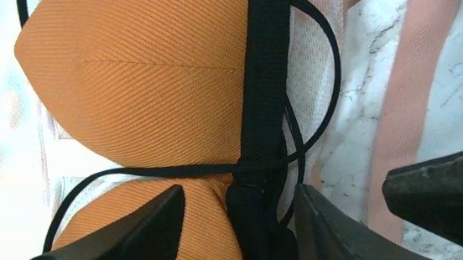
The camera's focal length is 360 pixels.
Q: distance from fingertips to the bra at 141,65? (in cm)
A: 6.6 cm
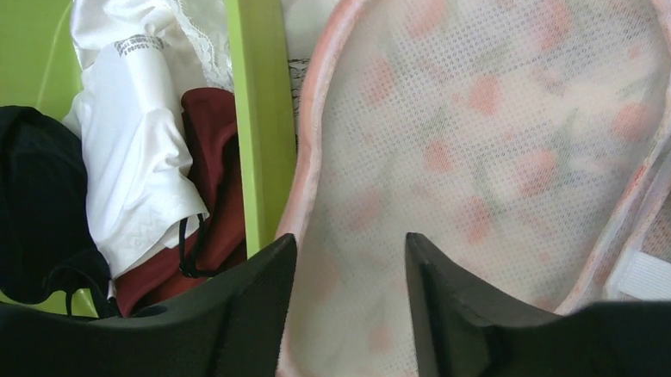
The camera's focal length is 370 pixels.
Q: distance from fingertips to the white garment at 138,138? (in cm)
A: 15.2 cm
